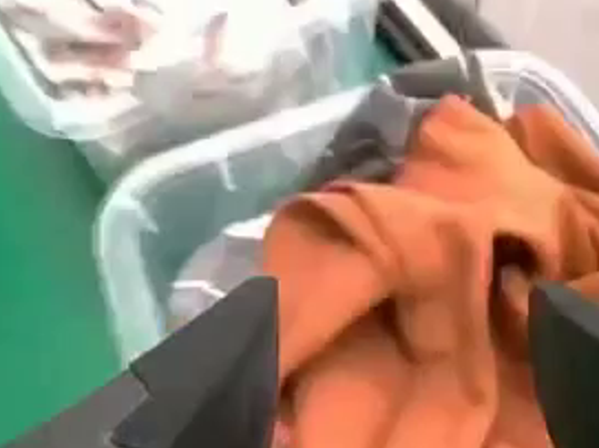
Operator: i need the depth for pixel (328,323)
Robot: 8.3 inches
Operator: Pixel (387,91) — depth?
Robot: 10.4 inches
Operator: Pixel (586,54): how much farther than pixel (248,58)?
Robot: 48.0 inches
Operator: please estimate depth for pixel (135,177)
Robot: 10.5 inches
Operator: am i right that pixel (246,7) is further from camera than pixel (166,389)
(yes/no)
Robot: yes
